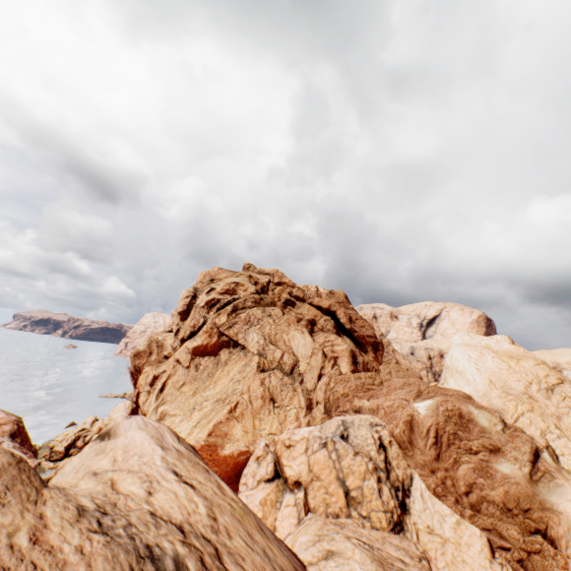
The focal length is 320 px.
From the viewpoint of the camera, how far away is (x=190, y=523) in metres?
3.21

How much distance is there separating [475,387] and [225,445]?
2638 centimetres

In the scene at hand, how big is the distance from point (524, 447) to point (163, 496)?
1171 inches

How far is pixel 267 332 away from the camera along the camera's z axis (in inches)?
1506

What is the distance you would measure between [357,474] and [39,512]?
26.1 meters

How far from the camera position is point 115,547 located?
2.45 m

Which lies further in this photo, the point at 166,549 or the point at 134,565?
the point at 166,549

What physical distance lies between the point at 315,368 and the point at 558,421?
2272cm

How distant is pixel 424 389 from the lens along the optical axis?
1161 inches

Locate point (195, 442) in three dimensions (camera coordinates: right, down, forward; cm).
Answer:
(-822, 1446, 2897)

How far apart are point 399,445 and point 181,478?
27101 millimetres

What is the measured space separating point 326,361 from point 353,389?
575 cm

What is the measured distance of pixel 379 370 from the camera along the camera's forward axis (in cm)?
3786

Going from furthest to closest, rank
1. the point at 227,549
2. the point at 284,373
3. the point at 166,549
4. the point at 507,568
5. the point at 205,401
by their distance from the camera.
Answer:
the point at 284,373, the point at 205,401, the point at 507,568, the point at 227,549, the point at 166,549

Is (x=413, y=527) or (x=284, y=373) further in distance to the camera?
(x=284, y=373)

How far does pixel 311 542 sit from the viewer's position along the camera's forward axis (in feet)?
24.5

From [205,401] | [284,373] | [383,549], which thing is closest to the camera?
[383,549]

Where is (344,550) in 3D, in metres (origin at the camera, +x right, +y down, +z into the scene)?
(1.26, 5.76, 6.98)

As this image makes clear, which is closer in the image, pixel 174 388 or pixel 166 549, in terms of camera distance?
pixel 166 549

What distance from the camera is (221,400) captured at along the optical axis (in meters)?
32.5

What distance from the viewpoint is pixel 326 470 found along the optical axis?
24787mm

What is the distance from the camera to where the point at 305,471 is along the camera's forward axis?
82.2 ft

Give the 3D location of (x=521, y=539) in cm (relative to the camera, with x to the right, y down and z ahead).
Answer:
(1560, 1692, 2157)
